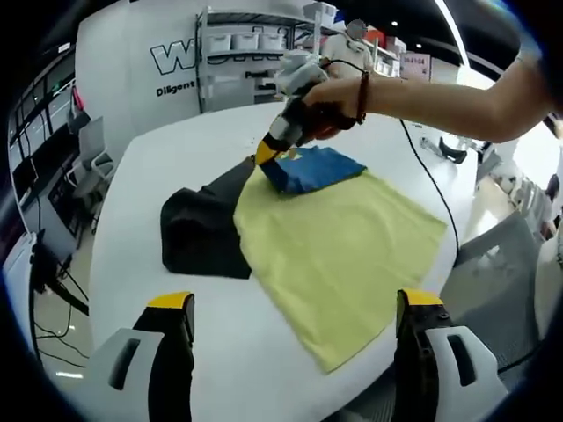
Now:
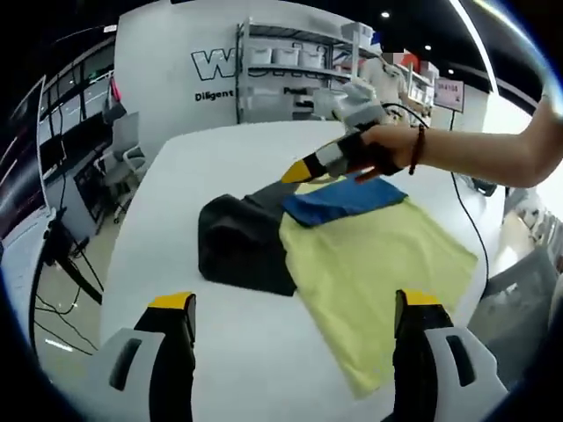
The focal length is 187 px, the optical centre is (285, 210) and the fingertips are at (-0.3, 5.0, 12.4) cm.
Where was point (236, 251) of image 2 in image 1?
[191, 241]
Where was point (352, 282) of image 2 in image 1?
[307, 258]
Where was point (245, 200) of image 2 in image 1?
[202, 190]
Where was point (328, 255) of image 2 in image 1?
[281, 234]
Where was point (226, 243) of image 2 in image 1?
[183, 235]
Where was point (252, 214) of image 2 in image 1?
[206, 203]
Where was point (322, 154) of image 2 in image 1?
[274, 128]
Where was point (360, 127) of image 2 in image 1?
[299, 92]
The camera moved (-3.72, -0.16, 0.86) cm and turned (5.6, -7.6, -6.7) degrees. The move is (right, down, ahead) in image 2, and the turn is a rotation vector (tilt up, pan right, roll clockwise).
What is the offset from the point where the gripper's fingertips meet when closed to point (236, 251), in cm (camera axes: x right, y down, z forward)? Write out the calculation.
Same point in image 1: (191, 241)
Lens distortion: too large to triangulate
Depth: about 25.5 cm
Right of the camera: about -7.0 cm
Down from the camera: about 5.8 cm
Offset = (right, down, depth) - fingertips = (-7.0, 5.8, 25.5) - (-0.3, 5.0, 12.4) = (-6.7, 0.8, 13.1) cm
Between the fingers? no
